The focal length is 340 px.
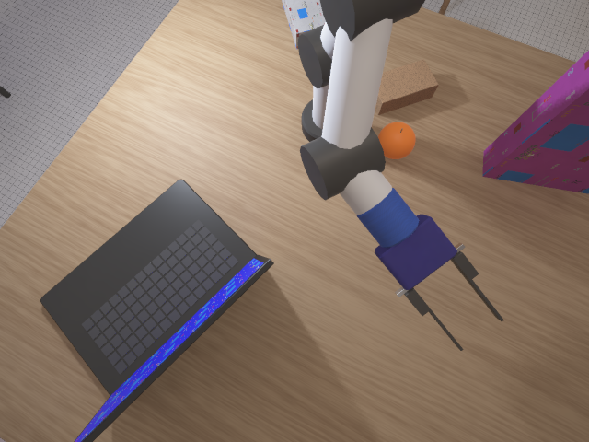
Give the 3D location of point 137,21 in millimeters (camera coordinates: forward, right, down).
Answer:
(1677, -774, -983)

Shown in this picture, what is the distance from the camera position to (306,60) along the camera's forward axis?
508 mm

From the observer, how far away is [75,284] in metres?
0.60

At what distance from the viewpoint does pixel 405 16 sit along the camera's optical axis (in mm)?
364

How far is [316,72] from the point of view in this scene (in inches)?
19.37

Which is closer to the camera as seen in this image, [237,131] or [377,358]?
[377,358]

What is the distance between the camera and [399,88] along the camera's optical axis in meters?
0.67

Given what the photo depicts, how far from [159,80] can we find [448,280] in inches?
27.95

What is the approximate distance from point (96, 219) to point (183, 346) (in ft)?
1.28

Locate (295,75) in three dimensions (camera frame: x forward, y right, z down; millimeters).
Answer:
(732, 3, -314)

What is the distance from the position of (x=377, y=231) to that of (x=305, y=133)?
0.31 metres

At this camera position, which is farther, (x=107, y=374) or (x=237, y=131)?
(x=237, y=131)

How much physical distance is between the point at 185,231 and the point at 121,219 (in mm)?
134

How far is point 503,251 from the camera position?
2.000 feet

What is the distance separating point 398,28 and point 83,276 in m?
0.82

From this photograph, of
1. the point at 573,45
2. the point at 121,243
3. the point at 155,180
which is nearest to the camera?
the point at 121,243

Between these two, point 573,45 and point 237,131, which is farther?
point 573,45

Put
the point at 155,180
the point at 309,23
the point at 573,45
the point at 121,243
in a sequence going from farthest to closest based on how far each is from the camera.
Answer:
the point at 573,45 → the point at 309,23 → the point at 155,180 → the point at 121,243

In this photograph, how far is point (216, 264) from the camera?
1.982 feet

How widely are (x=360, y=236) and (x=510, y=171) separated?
0.965 feet

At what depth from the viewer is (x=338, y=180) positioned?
419mm

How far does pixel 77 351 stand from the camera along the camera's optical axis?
56.9 cm

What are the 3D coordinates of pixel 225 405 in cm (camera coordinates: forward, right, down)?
(55.0, -11.1, 29.9)
